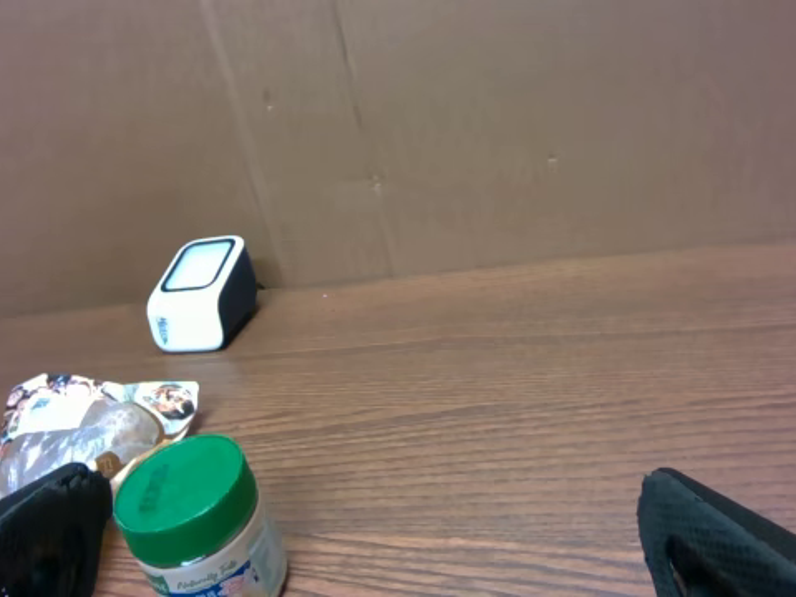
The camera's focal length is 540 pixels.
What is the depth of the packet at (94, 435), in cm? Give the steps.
Actual size ≈ 13.3 cm
Opposite edges: (2, 435), (183, 435)
Size in the image = 183 - 2 = 181 px
Depth = focal length × actual size / size in the image = 540 × 13.3 / 181 = 39.7 cm
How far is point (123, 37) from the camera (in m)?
0.61
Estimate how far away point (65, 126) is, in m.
0.68
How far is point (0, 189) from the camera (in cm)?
75.1
